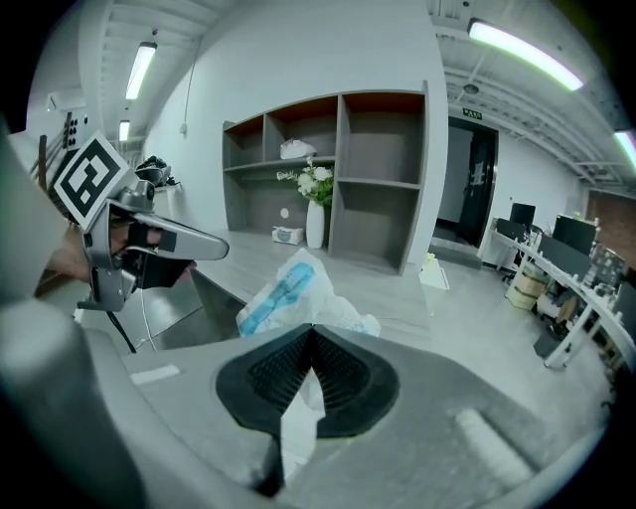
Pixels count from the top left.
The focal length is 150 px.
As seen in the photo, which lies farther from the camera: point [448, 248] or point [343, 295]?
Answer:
Point [448, 248].
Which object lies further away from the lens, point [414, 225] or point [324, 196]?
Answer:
Point [324, 196].
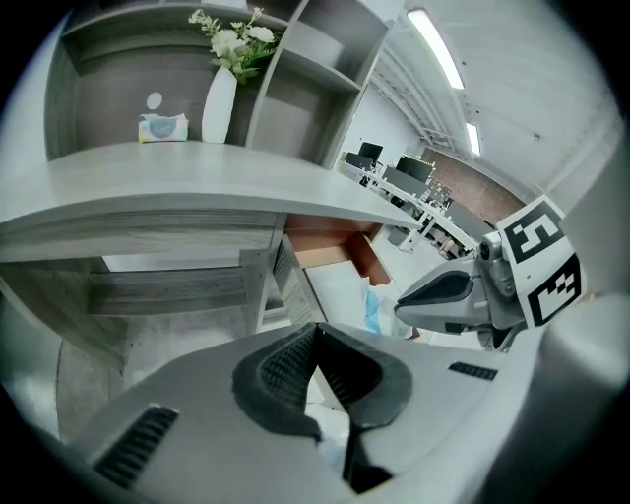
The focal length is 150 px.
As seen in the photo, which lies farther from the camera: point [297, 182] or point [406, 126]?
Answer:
Point [406, 126].
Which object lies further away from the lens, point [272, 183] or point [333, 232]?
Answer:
Point [333, 232].
